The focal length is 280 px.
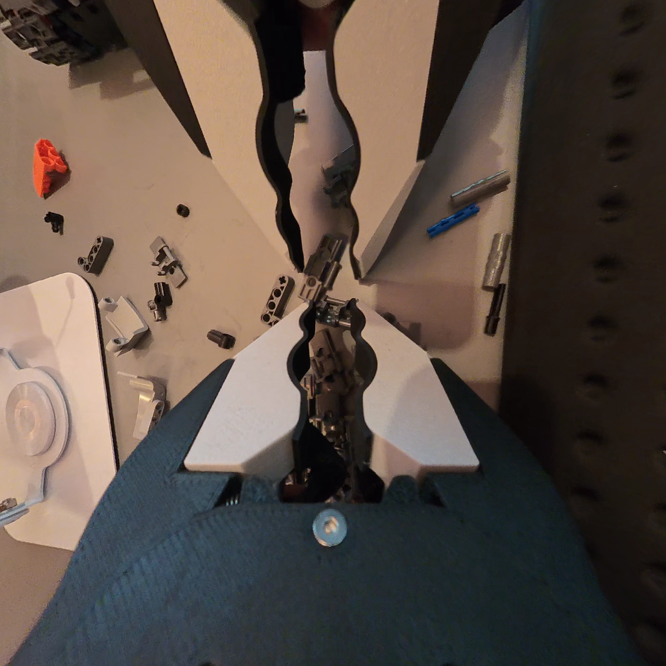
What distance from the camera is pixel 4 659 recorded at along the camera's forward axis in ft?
0.918

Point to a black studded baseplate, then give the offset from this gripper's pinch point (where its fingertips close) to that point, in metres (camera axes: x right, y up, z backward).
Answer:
[594, 288], offset (0.097, 0.001, 0.047)

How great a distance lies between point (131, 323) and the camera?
20.5 centimetres

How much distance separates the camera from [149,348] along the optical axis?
0.204 metres

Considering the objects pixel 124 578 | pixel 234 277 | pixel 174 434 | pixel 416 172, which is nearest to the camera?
pixel 124 578

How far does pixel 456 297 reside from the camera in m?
0.139

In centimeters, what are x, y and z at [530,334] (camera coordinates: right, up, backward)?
(8.2, -0.1, -11.6)

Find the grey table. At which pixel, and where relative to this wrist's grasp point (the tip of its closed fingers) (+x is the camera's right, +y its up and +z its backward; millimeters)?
(144, 144), offset (-134, 118, -47)

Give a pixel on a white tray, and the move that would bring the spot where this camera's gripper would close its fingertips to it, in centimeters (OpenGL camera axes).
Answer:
(43,324), offset (-24.5, -0.8, -8.4)

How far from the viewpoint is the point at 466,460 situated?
0.064m

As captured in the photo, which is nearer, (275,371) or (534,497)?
(534,497)

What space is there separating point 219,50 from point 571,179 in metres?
0.126

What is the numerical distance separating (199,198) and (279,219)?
0.349ft

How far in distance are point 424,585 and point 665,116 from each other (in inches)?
6.32

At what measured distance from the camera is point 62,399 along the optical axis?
0.225 m

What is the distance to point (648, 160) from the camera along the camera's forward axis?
0.322 ft

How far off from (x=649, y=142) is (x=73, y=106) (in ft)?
1.167

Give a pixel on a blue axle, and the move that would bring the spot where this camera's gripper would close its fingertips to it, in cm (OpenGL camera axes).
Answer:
(452, 219), offset (5.7, 3.8, 1.9)

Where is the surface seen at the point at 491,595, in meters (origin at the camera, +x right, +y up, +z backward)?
(0.024, -0.039, -0.042)

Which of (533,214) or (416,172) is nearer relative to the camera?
(416,172)

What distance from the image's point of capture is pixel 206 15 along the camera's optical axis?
70mm
